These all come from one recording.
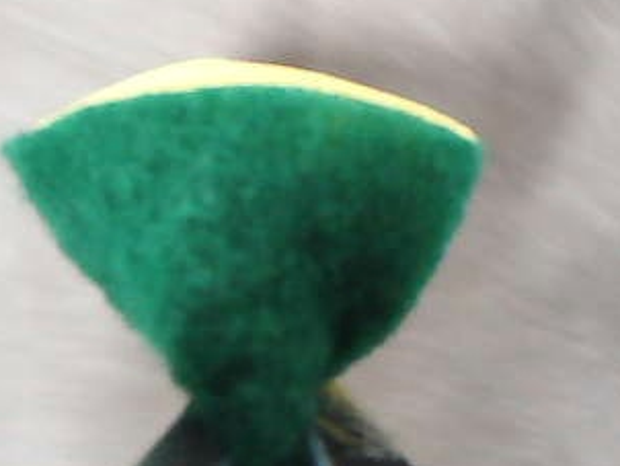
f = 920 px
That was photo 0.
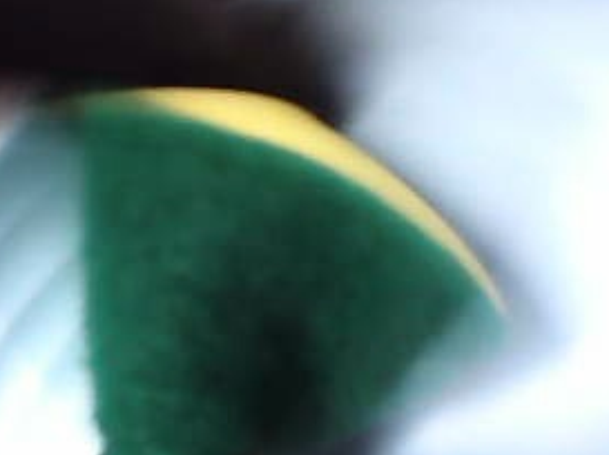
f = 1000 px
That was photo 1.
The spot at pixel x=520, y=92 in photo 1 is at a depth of 0.199 m.
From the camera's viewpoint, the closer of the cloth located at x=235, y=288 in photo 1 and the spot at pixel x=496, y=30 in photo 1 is the cloth located at x=235, y=288 in photo 1.
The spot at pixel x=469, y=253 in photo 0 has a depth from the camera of 0.164 m.
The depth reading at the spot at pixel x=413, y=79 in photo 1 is 0.204 m.
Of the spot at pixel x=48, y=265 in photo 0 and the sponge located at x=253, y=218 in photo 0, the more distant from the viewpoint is the spot at pixel x=48, y=265 in photo 0.
